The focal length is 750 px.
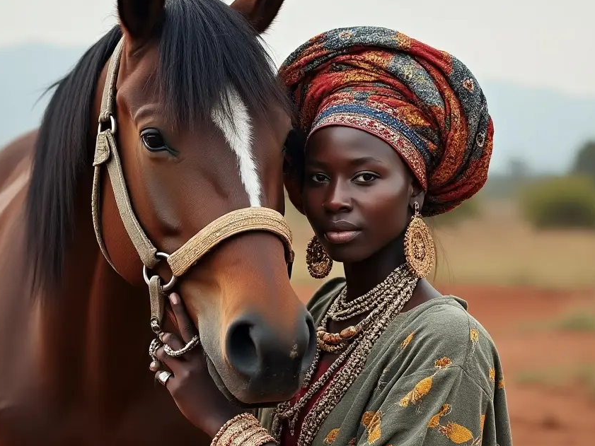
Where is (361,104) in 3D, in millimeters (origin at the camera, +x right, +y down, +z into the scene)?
(141, -260, 1633)

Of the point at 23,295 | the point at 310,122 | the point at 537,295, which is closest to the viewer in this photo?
the point at 310,122

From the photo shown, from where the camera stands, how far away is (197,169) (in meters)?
1.53

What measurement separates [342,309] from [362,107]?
1.58ft

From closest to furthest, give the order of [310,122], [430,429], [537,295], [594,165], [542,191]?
[430,429]
[310,122]
[537,295]
[542,191]
[594,165]

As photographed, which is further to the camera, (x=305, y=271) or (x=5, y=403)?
(x=305, y=271)

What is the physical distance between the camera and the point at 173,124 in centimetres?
155

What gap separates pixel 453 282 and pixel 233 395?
863mm

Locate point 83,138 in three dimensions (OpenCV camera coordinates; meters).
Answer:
(-0.54, -0.21, 1.88)

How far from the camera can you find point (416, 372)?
56.7 inches

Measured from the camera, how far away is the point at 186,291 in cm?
157

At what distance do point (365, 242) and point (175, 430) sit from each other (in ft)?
3.09

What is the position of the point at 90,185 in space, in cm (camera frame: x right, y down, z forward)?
(-53, -10, 192)

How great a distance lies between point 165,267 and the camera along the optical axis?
162cm

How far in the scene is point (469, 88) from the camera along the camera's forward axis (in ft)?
5.49

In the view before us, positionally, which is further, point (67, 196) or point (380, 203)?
point (67, 196)

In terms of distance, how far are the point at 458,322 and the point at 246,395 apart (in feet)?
1.44

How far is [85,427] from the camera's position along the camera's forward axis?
2063 millimetres

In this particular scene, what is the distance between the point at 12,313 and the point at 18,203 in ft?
1.59

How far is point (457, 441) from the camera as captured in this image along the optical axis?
141cm

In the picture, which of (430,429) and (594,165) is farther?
(594,165)

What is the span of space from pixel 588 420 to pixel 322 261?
6.31 meters

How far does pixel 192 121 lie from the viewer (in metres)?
1.55
